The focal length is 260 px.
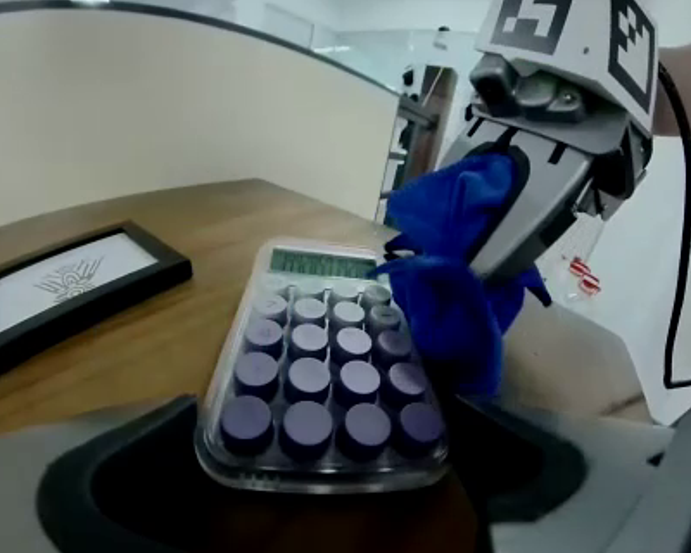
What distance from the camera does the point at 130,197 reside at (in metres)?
0.289

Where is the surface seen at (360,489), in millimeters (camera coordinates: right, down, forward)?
(6, 72, 74)

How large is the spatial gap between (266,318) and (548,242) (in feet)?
0.503

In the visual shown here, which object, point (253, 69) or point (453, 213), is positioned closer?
point (453, 213)

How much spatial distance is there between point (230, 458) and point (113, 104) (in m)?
0.415

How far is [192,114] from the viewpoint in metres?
0.319

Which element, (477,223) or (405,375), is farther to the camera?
(477,223)

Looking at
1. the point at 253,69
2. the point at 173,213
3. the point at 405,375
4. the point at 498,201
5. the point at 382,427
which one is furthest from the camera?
the point at 253,69

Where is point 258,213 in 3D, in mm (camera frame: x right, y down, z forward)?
(-110, -80, 313)

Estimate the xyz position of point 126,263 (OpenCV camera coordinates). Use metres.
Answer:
(-0.159, -0.009, 0.154)

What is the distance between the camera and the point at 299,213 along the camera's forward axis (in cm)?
34.1

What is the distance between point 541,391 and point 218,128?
0.515 m

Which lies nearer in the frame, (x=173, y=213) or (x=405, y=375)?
(x=405, y=375)

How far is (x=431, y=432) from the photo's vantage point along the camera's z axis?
87mm

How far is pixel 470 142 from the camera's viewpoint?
159 mm

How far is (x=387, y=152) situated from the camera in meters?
0.827

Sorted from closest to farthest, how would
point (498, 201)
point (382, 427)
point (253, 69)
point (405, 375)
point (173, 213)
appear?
point (382, 427) → point (405, 375) → point (498, 201) → point (173, 213) → point (253, 69)

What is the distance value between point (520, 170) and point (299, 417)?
160 mm

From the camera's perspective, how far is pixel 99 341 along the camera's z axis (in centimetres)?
11.0

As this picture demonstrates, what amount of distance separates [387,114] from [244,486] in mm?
893

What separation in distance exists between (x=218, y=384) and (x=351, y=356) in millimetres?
56

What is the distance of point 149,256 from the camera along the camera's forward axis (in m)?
0.166

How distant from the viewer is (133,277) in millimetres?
140
